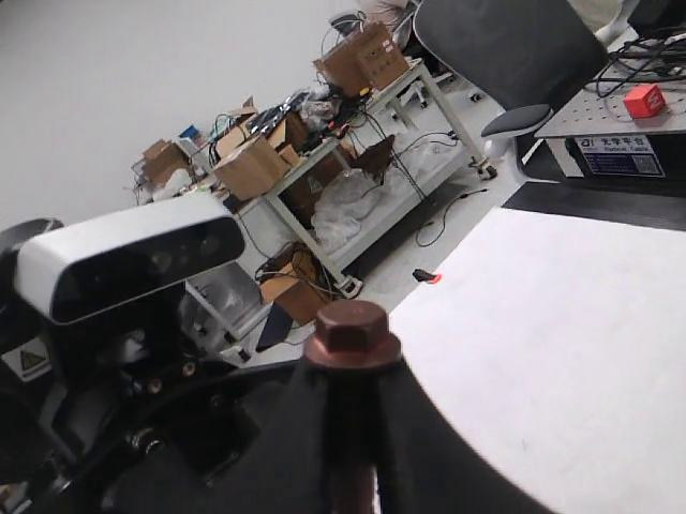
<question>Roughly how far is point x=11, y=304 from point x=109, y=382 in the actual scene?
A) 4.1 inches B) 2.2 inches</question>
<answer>B</answer>
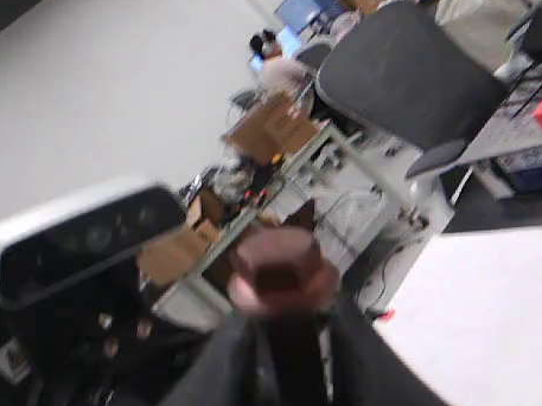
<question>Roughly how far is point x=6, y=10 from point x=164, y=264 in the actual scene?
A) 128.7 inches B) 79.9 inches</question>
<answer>B</answer>
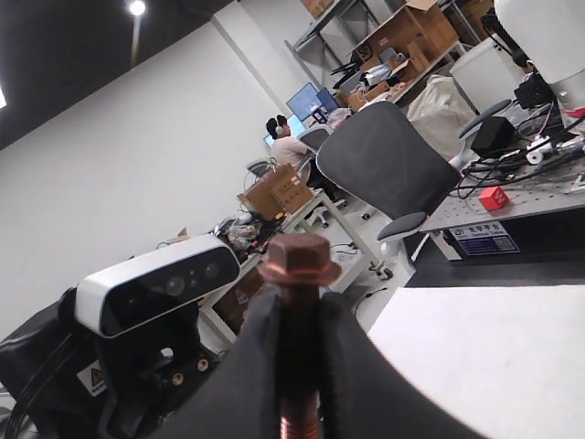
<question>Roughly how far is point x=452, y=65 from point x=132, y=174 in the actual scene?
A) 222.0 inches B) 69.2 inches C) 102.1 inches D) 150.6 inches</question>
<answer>C</answer>
